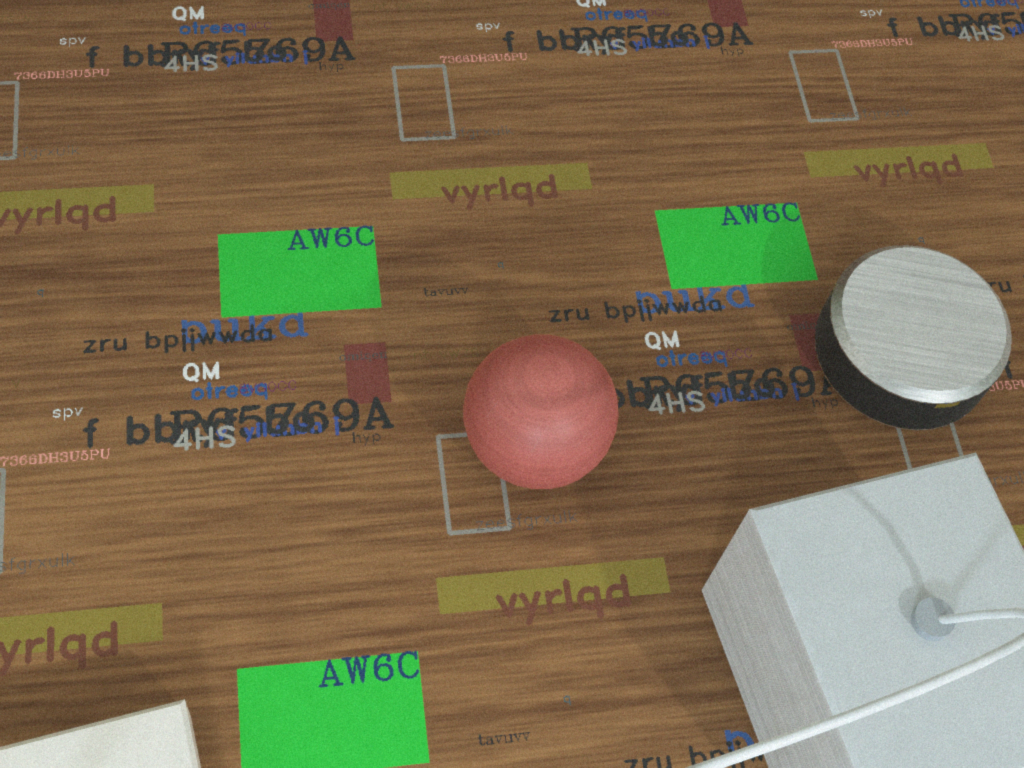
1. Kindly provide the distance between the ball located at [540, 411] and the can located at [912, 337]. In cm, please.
18.6 cm
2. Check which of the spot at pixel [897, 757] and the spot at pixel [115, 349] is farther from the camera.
the spot at pixel [115, 349]
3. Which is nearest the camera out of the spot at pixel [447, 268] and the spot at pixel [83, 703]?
the spot at pixel [83, 703]
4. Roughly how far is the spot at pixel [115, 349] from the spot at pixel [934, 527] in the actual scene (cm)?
36.3 cm
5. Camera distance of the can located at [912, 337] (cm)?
65.7 cm
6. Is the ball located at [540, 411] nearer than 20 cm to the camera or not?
no
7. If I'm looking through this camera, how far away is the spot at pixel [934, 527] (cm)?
54.9 cm
